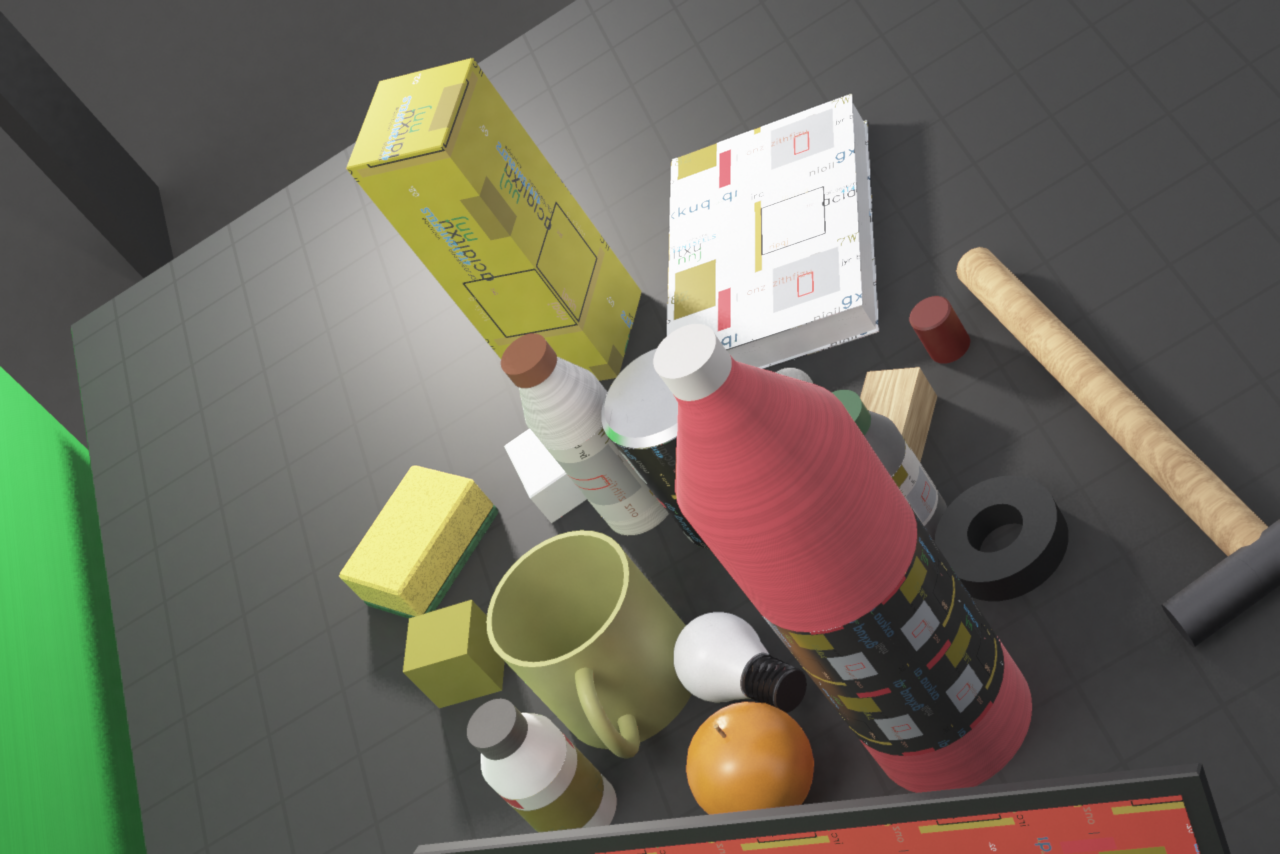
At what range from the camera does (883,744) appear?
113.1 cm

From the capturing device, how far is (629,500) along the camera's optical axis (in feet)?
4.451

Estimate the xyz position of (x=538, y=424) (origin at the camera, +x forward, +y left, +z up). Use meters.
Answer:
(1.314, 0.059, 0.001)

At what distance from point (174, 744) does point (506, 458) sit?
28.1cm

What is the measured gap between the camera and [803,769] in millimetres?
1169

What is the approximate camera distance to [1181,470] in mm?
1181

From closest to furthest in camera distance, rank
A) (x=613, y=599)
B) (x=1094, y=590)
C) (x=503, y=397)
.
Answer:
(x=1094, y=590) → (x=613, y=599) → (x=503, y=397)

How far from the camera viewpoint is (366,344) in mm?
1628

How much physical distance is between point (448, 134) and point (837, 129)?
0.928 feet

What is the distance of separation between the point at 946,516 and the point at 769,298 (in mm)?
229

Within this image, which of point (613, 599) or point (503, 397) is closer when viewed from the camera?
point (613, 599)

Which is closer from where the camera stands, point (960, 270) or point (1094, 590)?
point (1094, 590)

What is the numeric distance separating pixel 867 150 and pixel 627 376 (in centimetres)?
29.4

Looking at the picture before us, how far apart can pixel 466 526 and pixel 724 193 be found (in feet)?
0.920

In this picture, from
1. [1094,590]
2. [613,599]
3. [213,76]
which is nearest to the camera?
[1094,590]

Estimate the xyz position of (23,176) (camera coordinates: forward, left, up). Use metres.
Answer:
(3.699, 1.003, 0.408)

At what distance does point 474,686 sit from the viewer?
1.350m

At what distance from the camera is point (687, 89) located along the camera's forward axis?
5.361 ft

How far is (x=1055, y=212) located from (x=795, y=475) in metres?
0.452

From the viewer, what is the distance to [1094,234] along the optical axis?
135.2cm

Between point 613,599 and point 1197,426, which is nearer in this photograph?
point 1197,426

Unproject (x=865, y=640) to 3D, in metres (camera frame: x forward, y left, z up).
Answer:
(1.061, -0.105, -0.100)

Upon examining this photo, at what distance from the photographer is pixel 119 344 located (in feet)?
5.847
